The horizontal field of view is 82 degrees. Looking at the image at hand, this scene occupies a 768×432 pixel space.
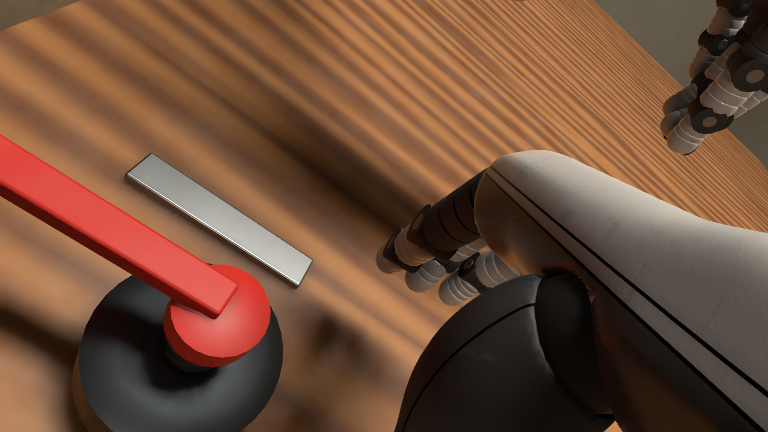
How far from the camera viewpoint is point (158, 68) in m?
0.369

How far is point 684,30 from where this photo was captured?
4.887 metres

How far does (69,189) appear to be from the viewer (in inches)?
7.06

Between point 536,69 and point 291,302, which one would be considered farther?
point 536,69

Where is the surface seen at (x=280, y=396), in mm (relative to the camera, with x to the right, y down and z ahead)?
(-66, 115, 283)

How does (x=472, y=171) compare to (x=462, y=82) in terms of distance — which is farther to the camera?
(x=462, y=82)

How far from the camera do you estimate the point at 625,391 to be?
0.264 feet

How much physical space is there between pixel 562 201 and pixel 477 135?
1.720 ft

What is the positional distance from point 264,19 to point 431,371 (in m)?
0.477

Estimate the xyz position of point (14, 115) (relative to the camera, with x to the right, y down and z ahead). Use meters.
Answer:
(-0.235, -0.064, 0.283)

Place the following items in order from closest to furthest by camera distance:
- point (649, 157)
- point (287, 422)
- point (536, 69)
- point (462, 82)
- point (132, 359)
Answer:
point (132, 359) → point (287, 422) → point (462, 82) → point (536, 69) → point (649, 157)

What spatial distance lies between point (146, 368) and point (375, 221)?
24.0cm

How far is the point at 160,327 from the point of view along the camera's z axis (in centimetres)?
22.3

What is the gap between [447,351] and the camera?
0.108m

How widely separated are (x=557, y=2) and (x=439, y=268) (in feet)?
4.689

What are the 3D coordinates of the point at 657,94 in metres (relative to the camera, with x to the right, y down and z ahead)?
(0.935, -0.415, 1.521)

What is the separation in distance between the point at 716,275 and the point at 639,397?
25 millimetres

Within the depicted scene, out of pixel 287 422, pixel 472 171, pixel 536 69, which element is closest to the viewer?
pixel 287 422

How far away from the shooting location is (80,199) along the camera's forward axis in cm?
18.0

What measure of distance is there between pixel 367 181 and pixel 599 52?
1233 millimetres

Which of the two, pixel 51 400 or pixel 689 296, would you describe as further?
pixel 51 400

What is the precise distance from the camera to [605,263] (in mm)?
93

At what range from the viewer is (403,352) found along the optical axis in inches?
13.94
